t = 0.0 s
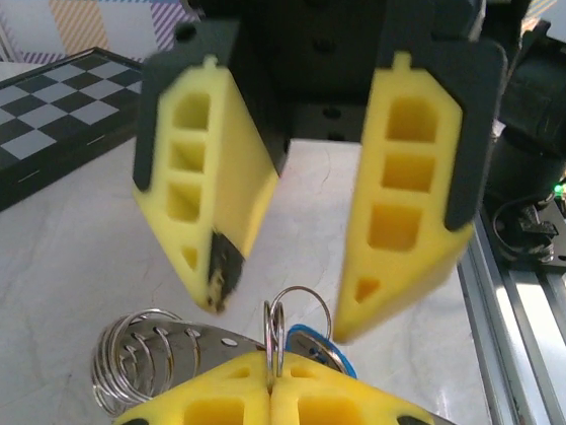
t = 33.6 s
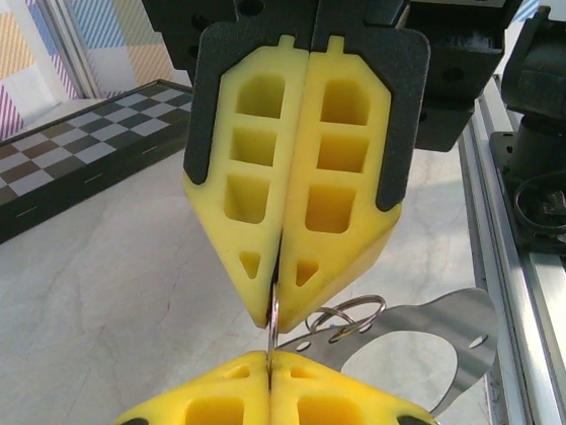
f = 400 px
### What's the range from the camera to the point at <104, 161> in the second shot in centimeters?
46.8

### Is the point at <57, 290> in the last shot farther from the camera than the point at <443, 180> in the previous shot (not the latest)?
Yes

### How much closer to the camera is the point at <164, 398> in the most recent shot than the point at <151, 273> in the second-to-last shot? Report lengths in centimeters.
25.9

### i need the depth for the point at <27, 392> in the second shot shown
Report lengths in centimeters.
26.9

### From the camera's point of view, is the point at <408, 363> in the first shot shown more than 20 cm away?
Yes

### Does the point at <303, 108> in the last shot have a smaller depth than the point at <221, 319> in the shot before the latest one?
Yes

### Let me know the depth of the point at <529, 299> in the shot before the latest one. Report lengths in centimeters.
32.0

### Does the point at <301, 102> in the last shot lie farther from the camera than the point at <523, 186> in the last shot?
No

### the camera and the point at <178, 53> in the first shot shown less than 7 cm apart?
No

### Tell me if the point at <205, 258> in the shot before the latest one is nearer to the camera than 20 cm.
Yes

